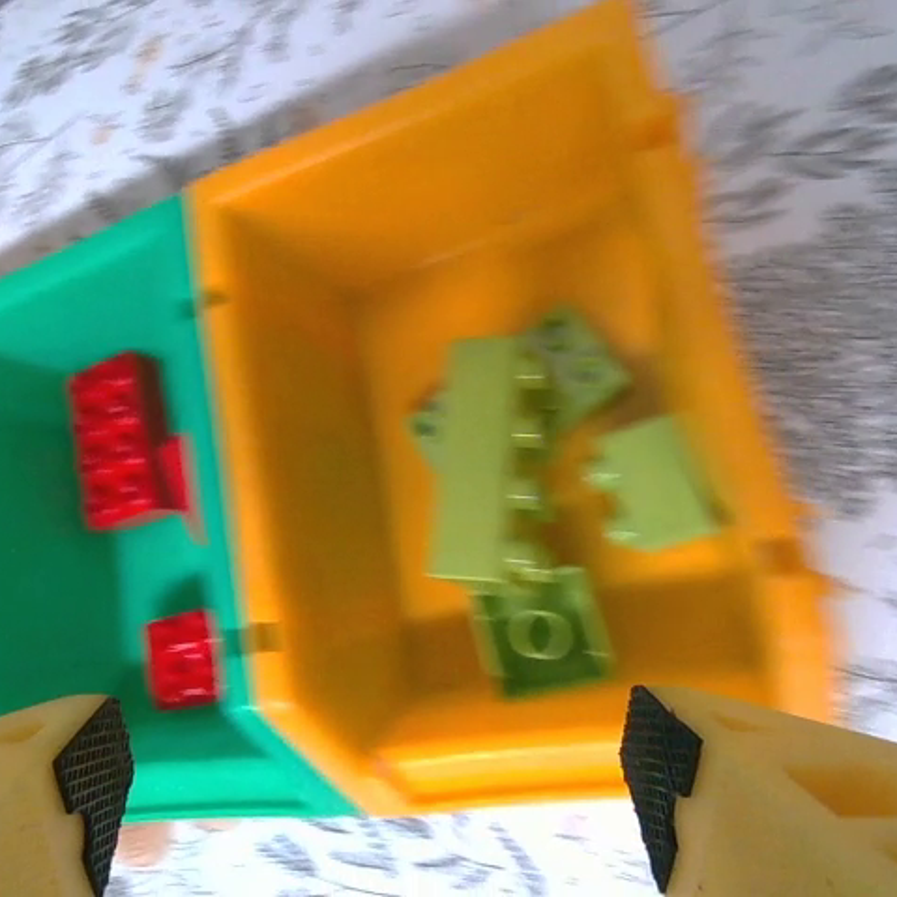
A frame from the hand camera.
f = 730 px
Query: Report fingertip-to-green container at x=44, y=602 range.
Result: Approx. 20.2 cm.
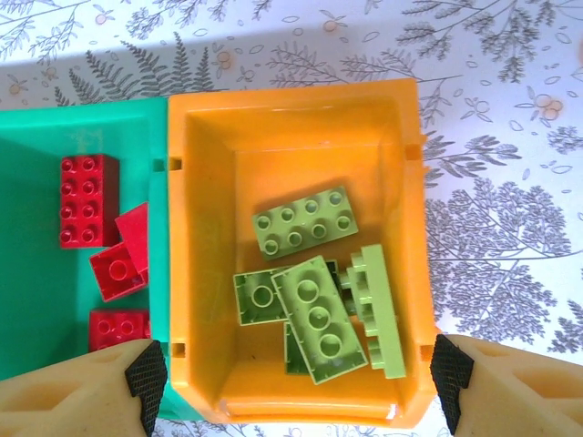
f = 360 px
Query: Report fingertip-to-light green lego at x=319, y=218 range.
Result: Approx. 13.8 cm.
